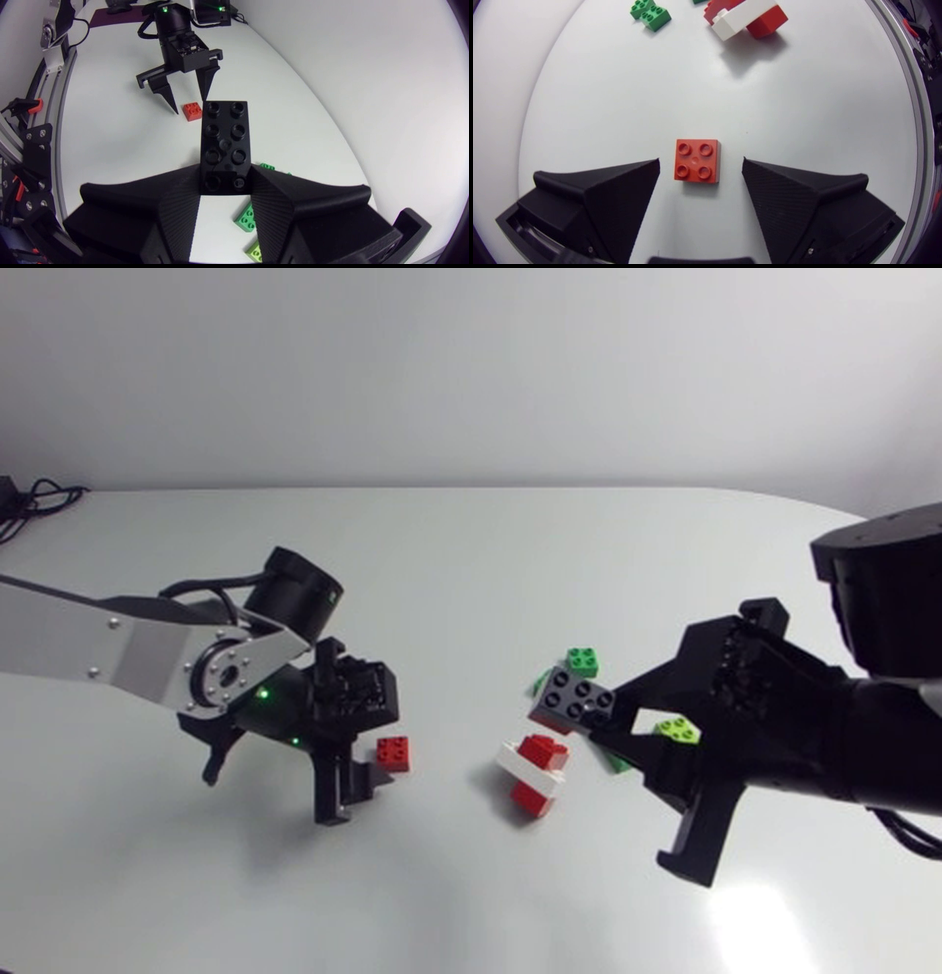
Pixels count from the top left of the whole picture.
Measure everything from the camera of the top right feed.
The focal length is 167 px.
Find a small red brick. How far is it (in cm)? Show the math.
Location: (698, 161)
Edges: (674, 161), (717, 161)
Size in pixels = 717 − 674 = 43 px
True size ≈ 3.2 cm
Distance from the camera = focal length × true size ÷ size in pixels = 167 × 3.2 ÷ 43 = 12.4 cm
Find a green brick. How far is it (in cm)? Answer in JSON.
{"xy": [649, 13], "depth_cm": 19.0}
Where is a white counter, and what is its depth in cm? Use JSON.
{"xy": [825, 96], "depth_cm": 12.0}
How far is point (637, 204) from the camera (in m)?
0.082
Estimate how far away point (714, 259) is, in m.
0.106
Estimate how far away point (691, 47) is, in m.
0.173
